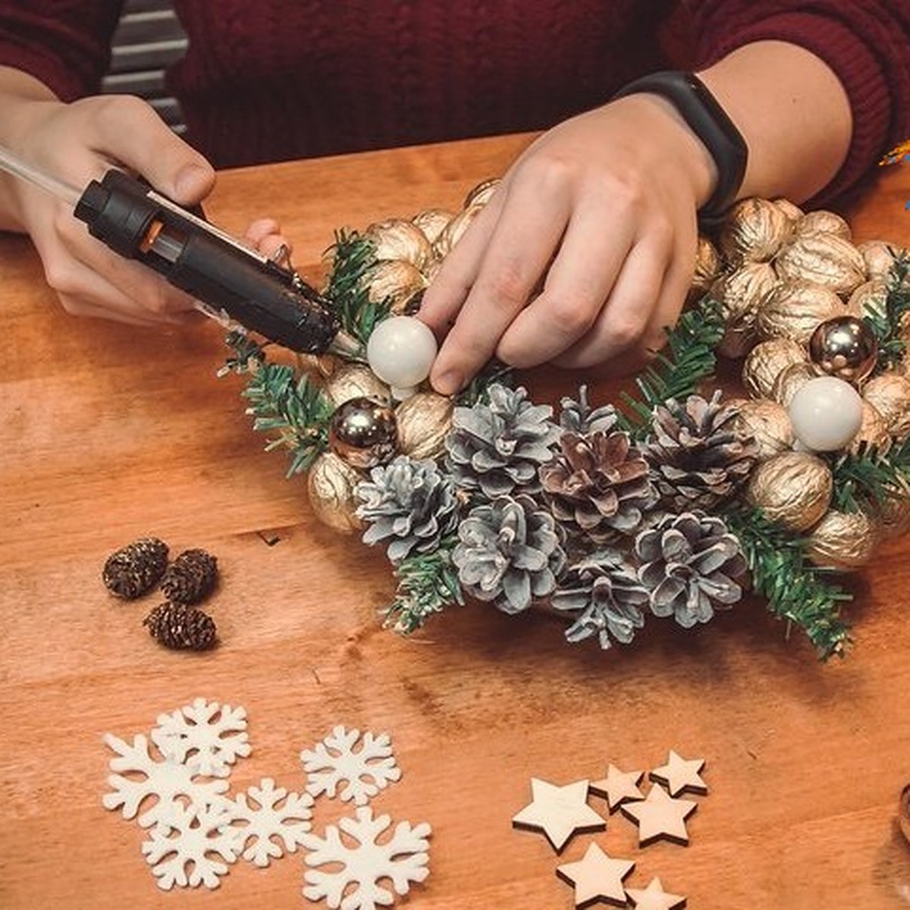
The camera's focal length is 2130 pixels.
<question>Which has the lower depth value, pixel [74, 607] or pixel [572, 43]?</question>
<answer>pixel [74, 607]</answer>
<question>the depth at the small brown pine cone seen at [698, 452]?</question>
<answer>~0.761 meters</answer>
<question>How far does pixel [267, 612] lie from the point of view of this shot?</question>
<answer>~0.801 meters</answer>
